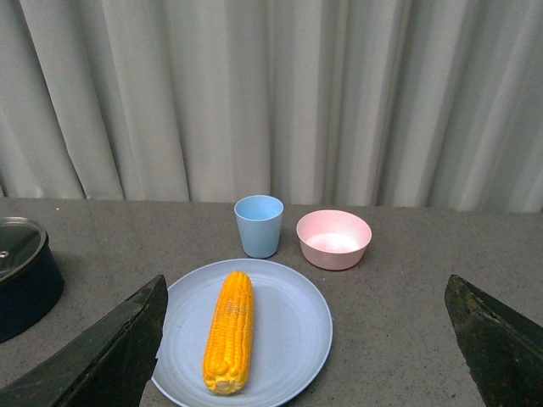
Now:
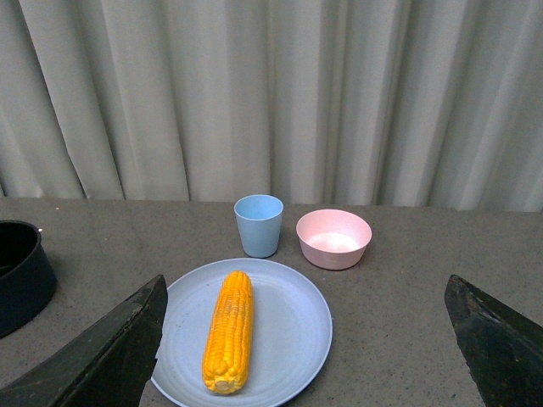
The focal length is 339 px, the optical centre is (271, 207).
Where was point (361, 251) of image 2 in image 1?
[361, 251]
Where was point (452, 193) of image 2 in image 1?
[452, 194]
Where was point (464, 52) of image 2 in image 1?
[464, 54]
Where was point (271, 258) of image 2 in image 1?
[271, 258]
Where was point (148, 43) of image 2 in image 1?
[148, 44]
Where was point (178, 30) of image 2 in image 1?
[179, 31]
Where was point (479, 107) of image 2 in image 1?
[479, 108]
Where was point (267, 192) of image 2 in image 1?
[267, 192]
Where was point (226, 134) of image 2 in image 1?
[227, 135]
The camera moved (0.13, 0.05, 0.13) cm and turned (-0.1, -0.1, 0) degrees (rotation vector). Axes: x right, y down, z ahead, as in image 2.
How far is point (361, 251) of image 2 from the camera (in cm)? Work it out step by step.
In image 1: (361, 251)
Lens distortion: small
Without the rotation = (361, 251) rotated by (0.1, 0.1, 0) degrees = (362, 250)
Parallax in x = 362 - 361 = 1 px, too small to triangulate
Depth by eye ~ 51.1 cm
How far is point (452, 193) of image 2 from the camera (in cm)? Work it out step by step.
In image 1: (452, 194)
Lens distortion: small
Without the rotation = (452, 194) rotated by (0.1, 0.1, 0) degrees = (453, 193)
Parallax in x = 453 - 452 = 1 px, too small to triangulate
Depth by eye ~ 69.8 cm
